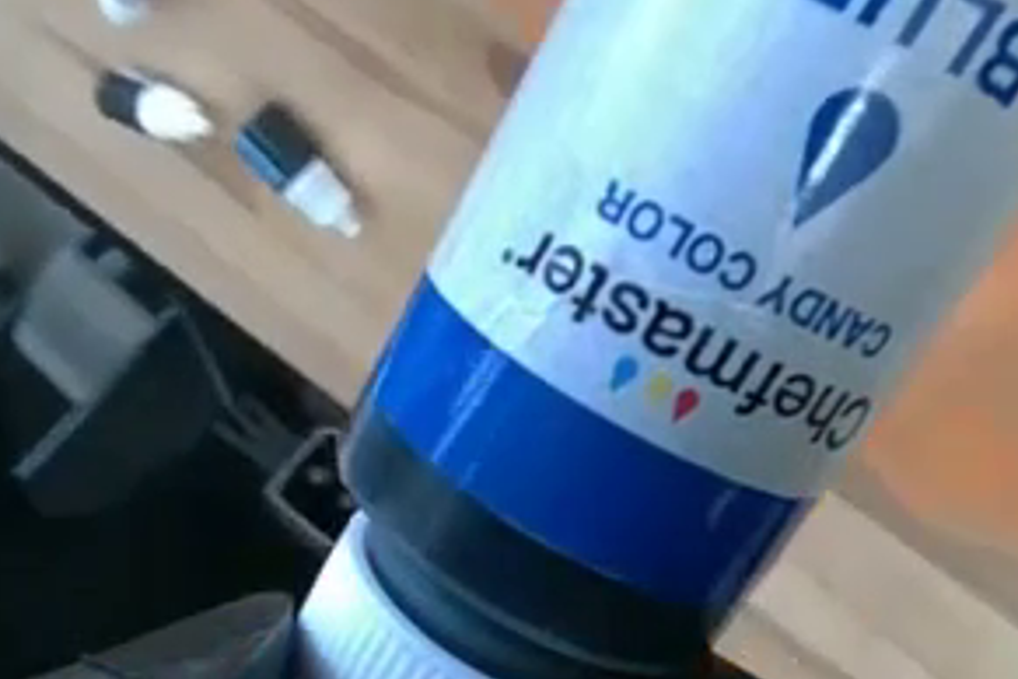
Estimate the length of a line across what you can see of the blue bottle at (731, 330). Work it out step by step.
Physical size ≈ 3.2 cm
Edge pixels: (483, 157), (868, 425)
Size in pixels = sqrt((868 - 483)^2 + (425 - 157)^2) = 469 px
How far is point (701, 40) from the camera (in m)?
0.068
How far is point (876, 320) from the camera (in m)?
0.071
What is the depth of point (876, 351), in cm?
7.2
